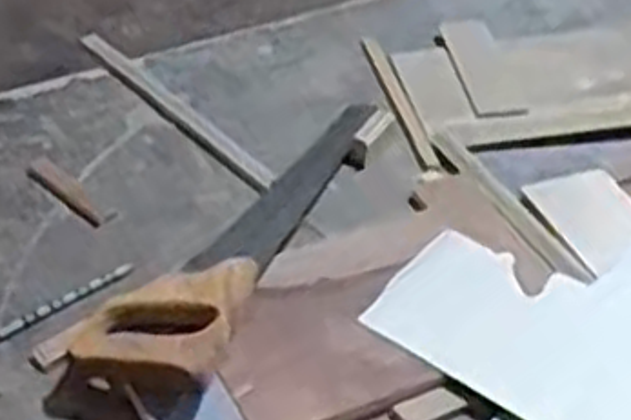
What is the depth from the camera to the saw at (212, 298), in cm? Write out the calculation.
Edges: (72, 376), (389, 121)
True size across the view ~ 32.6 cm
Size in pixels = sqrt((389 - 72)**2 + (376 - 121)**2) = 407 px
Focal length ~ 1150 px
Distance = focal length * true size / size in pixels = 1150 * 32.6 / 407 = 92.1 cm
